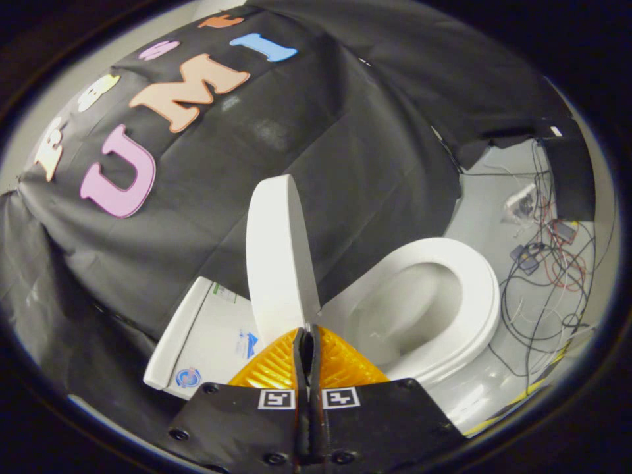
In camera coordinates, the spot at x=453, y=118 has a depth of 80.2 cm.
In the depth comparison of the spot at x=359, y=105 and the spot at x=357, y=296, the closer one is the spot at x=357, y=296.
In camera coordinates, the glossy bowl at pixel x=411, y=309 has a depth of 41.5 cm.
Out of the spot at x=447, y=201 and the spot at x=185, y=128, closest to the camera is the spot at x=185, y=128.
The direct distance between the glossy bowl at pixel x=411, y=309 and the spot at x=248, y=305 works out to 38.5 cm.
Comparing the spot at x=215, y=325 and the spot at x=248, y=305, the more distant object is the spot at x=248, y=305.
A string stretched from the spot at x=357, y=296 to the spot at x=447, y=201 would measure 76.3 cm.
